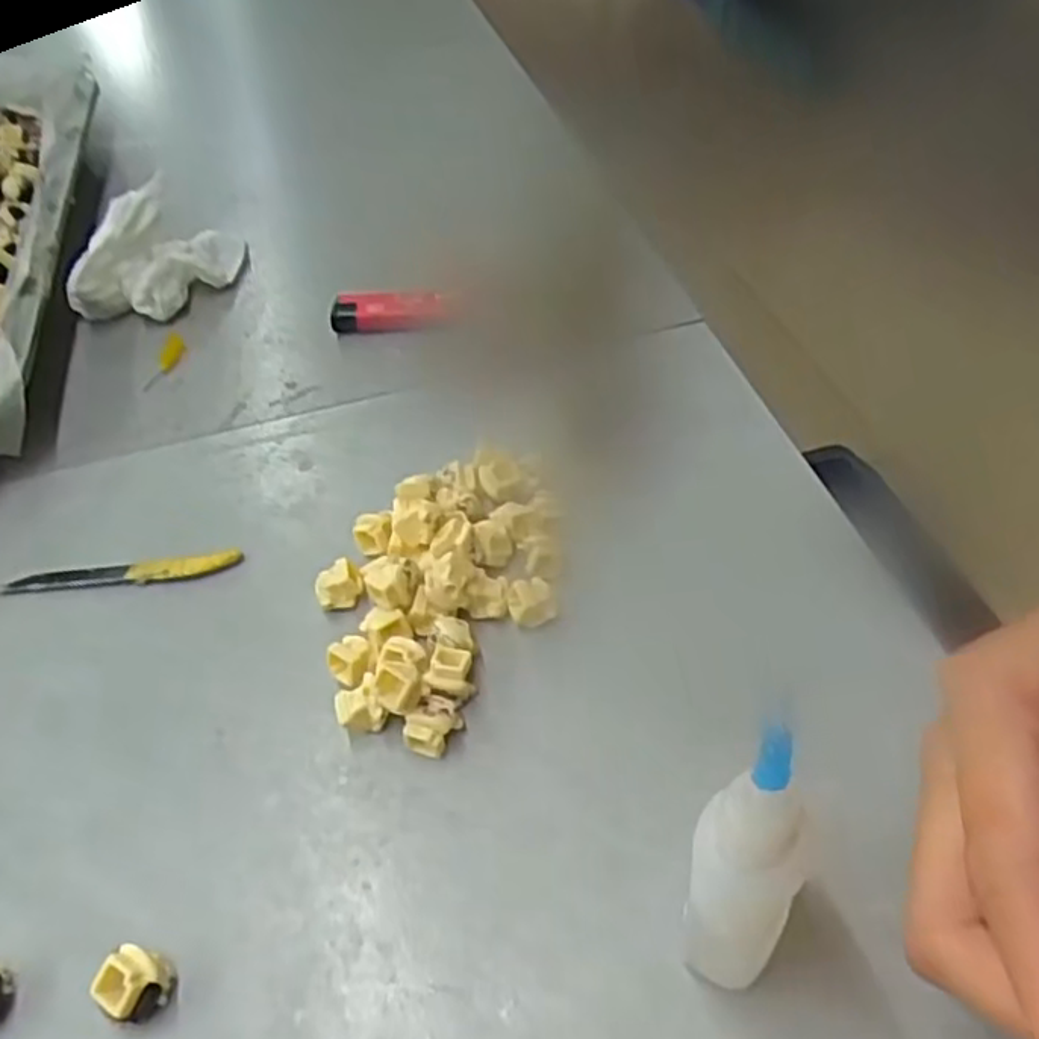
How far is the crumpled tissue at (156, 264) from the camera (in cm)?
42.0
